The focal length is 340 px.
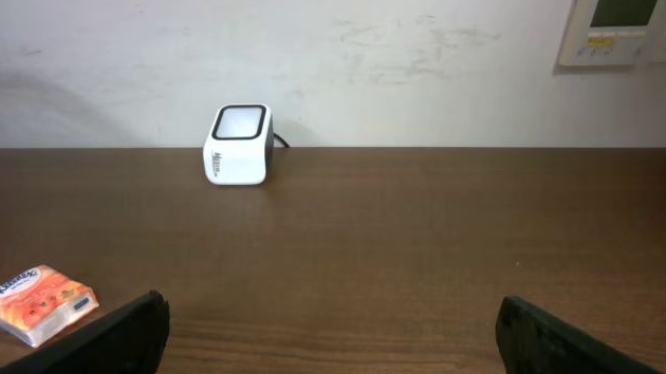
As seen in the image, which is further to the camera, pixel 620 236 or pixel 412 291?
pixel 620 236

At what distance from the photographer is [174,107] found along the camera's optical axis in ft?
1.997

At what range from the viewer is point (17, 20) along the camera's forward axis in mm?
549

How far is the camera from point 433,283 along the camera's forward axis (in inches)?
13.03

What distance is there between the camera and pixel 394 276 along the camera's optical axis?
0.342 meters

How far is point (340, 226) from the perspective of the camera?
41.5 centimetres

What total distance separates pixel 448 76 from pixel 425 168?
158mm

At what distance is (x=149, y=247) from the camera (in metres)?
0.387

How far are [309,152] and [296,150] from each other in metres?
0.026

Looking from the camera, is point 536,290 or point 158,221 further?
point 158,221

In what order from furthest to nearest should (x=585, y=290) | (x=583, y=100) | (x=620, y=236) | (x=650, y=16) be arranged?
(x=583, y=100)
(x=650, y=16)
(x=620, y=236)
(x=585, y=290)

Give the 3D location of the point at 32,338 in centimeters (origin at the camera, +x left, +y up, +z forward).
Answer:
(24.2, -12.2, 27.2)

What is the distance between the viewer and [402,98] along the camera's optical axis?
58.3cm

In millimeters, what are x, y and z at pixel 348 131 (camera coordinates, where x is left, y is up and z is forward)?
(-27, 100, 616)

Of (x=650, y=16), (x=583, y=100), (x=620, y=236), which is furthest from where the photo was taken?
(x=583, y=100)

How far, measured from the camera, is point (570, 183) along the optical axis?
0.496m

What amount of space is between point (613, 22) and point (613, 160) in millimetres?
213

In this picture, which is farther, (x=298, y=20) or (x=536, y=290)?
(x=298, y=20)

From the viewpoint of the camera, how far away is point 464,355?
0.265 metres

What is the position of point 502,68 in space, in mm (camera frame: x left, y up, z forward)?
(-273, 192, 550)

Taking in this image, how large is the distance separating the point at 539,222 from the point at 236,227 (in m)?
0.368

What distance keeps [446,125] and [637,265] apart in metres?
0.335

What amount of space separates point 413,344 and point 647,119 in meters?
0.608
